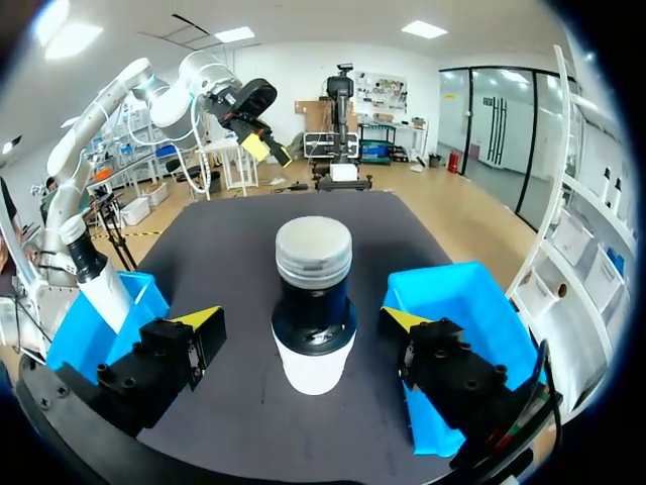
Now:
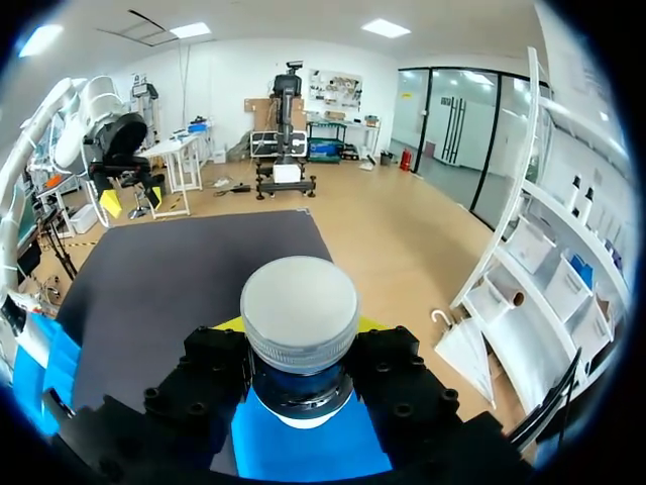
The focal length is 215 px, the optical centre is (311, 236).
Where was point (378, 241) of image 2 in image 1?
hidden
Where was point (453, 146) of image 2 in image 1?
[498, 147]
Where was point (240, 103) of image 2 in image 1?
[290, 105]
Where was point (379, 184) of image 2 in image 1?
[429, 185]
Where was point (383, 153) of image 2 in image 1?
[431, 155]
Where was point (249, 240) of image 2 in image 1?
[351, 211]
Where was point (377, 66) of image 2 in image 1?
[419, 68]
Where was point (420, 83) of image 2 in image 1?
[461, 83]
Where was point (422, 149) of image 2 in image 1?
[468, 151]
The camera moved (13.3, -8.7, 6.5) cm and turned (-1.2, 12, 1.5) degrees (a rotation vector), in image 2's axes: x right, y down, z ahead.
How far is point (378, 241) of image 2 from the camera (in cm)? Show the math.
Match in image 1: hidden, so can't triangulate
Estimated depth ≈ 186.7 cm
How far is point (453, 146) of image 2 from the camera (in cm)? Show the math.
Match in image 1: (498, 147)
Lens distortion: too large to triangulate
Estimated depth ≈ 289.5 cm
